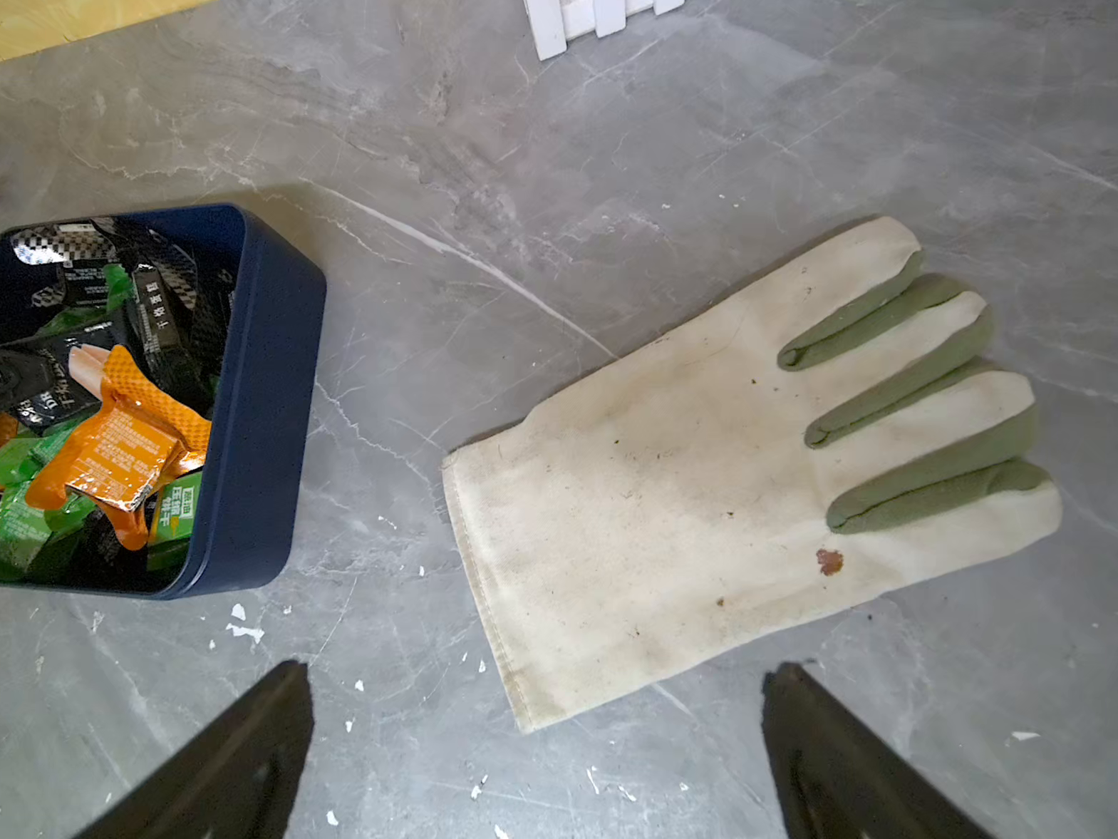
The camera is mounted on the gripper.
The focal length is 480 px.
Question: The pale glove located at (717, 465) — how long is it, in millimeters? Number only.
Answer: 251

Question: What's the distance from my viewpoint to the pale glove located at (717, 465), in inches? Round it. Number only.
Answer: 9

